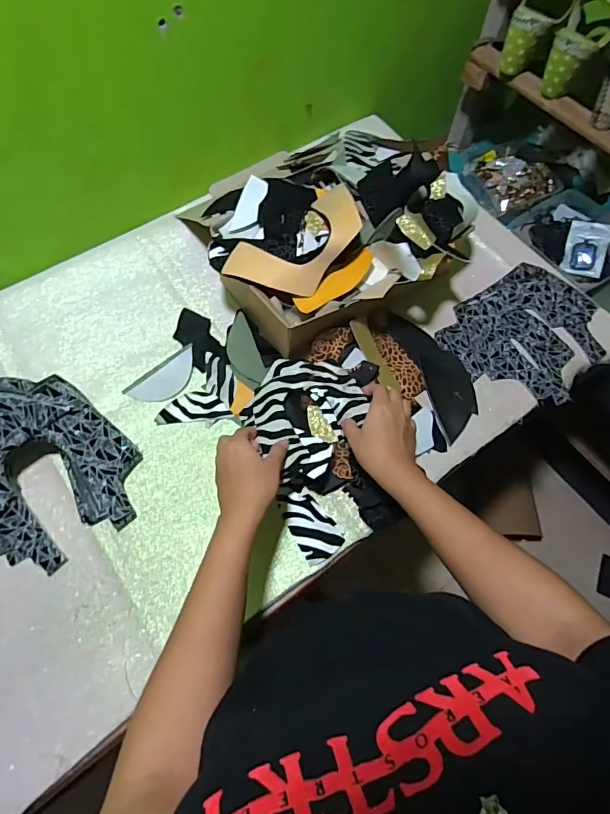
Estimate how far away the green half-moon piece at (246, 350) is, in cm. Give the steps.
Edges: (235, 315), (261, 383)
Actual size ≈ 10.3 cm
Size in the image = √((261 - 235)² + (383 - 315)²) = 73 px
Focal length ≈ 470 px
Depth = focal length × actual size / size in the image = 470 × 10.3 / 73 = 66.3 cm
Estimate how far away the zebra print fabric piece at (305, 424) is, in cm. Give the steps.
Edges: (355, 375), (283, 484)
Actual size ≈ 16.4 cm
Size in the image = √((355 - 283)² + (484 - 375)²) = 131 px
Depth = focal length × actual size / size in the image = 470 × 16.4 / 131 = 58.8 cm
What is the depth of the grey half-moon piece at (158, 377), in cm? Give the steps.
Edges: (125, 395), (191, 346)
Actual size ≈ 11.5 cm
Size in the image = √((191 - 125)² + (395 - 346)²) = 82 px
Depth = focal length × actual size / size in the image = 470 × 11.5 / 82 = 65.9 cm
